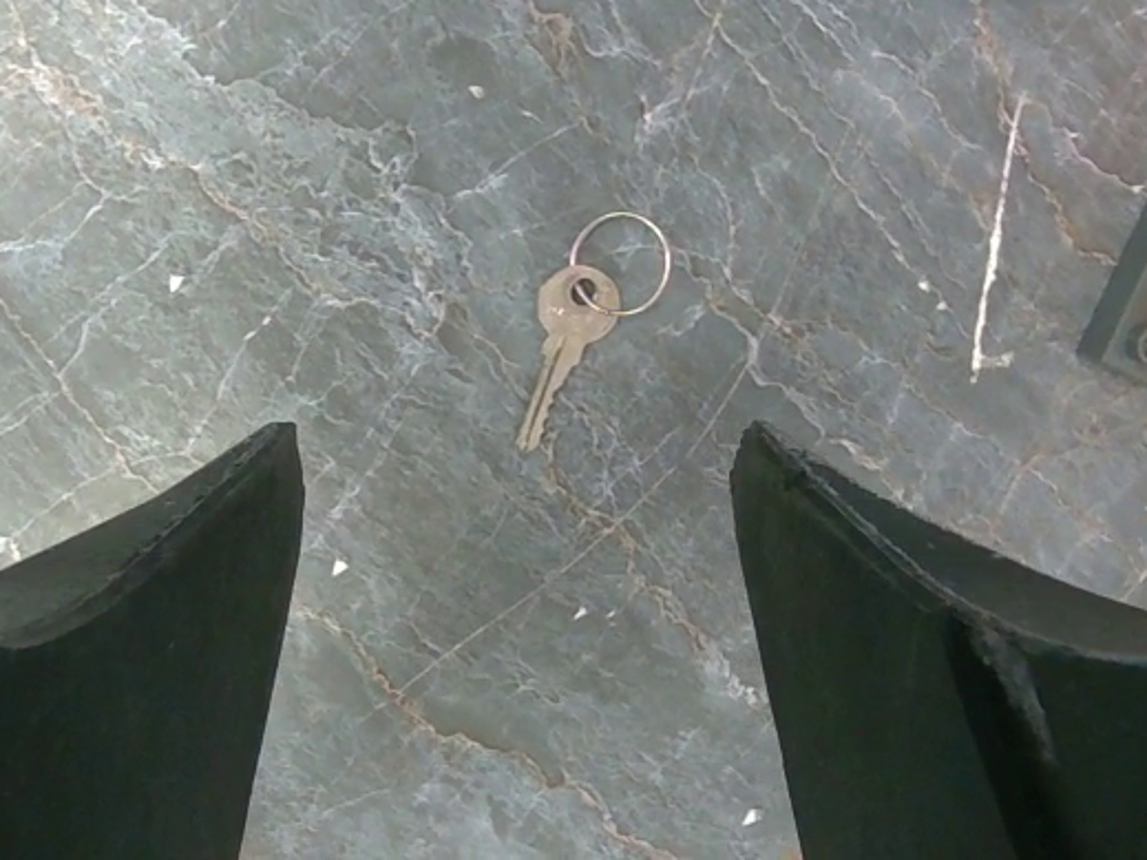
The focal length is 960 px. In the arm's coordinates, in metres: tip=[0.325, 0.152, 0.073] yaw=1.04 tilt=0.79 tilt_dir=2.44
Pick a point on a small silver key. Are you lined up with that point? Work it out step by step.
Small silver key: at (575, 323)
Going straight down, the gripper lands at: (472, 375)
Error right in the image ≈ 0.023 m
Error up in the image ≈ 0.011 m
Image right, in the arm's axes = (cos(yaw), sin(yaw)) = (cos(1.04), sin(1.04)) = (0.506, 0.862)
Image up, in the arm's axes = (-sin(yaw), cos(yaw)) = (-0.862, 0.506)
Move = error right × image right + error up × image up = 0.023 × (0.506, 0.862) + 0.011 × (-0.862, 0.506) = (0.002, 0.025) m
Goal = tip + move = (0.325, 0.152) + (0.002, 0.025) = (0.327, 0.177) m
Length of the move = √(0.002² + 0.025²) = 0.025 m
Lined up (within 0.02 m)? 0.025 ≥ 0.02, so no
